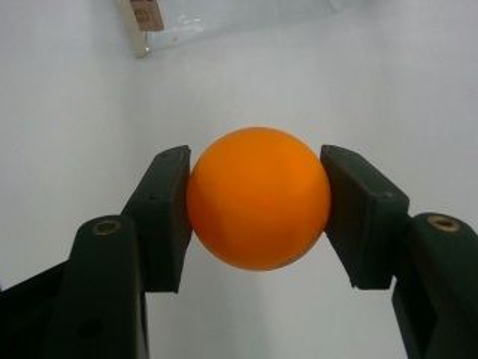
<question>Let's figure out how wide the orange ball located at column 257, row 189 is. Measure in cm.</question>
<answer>4.1</answer>
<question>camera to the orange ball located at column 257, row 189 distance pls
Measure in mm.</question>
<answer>87</answer>
